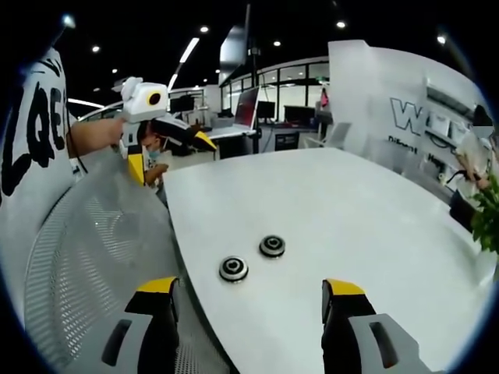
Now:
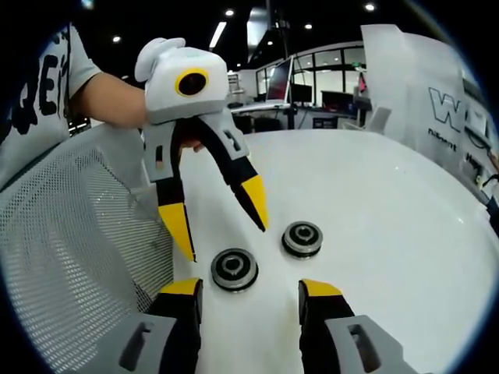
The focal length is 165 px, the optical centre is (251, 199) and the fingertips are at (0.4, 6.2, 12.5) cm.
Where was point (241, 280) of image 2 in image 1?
[239, 274]
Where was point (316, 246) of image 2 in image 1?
[281, 250]
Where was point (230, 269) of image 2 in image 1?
[231, 267]
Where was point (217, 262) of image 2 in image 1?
[223, 263]
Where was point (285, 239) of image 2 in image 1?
[261, 247]
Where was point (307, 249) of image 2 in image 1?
[276, 252]
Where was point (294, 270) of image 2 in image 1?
[269, 266]
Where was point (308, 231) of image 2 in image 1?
[275, 241]
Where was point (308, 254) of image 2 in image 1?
[277, 255]
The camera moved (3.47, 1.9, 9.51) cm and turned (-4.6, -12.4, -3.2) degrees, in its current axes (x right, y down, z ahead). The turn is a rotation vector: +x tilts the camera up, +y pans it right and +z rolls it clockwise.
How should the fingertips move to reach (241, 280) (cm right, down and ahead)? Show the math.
Same point in image 1: (239, 274)
Lens distortion: small
Corrected for the turn = (239, 274) rotated by (4.6, 12.4, 3.2) degrees = (271, 259)
Shift in x = 271 − 241 = 30 px
Pixels from centre = 271 − 251 = 20 px
Depth = (focal length × move right − pixels from centre × move ahead) ÷ shift = (165 × 3.47 − 20 × 9.51) ÷ 30 = (572.55 − 190.2) ÷ 30 = 382.35 ÷ 30 = 12.7 cm
Right of the camera ≈ -0.8 cm
Down from the camera ≈ 6.8 cm
Offset = (right, down, depth) − fingertips = (-0.8, 6.8, 12.7) − (0.4, 6.2, 12.5) = (-1.2, 0.6, 0.2) cm
Between the fingers? yes
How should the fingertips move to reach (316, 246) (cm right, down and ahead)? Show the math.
Same point in image 1: (281, 250)
Lens distortion: small
Corrected for the turn = (281, 250) rotated by (4.6, 12.4, 3.2) degrees = (316, 241)
Shift in y = 241 − 246 = -5 px, too small to triangulate
Depth ≈ 15.0 cm
Right of the camera ≈ 6.4 cm
Down from the camera ≈ 4.7 cm
Offset = (right, down, depth) − fingertips = (6.4, 4.7, 15.0) − (0.4, 6.2, 12.5) = (6.0, -1.5, 2.5) cm
Between the fingers? no
